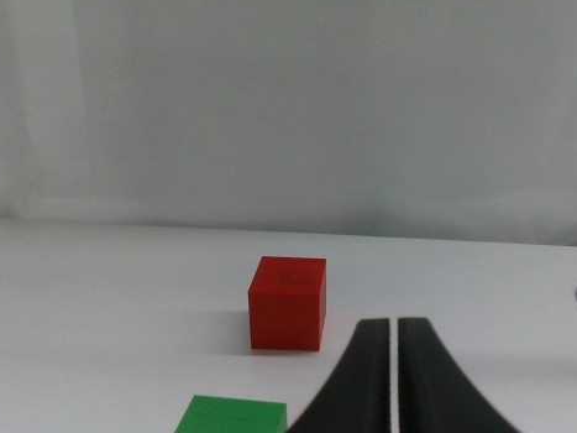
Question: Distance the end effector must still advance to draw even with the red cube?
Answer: approx. 10 inches

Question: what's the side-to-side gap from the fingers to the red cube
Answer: left: 3 inches

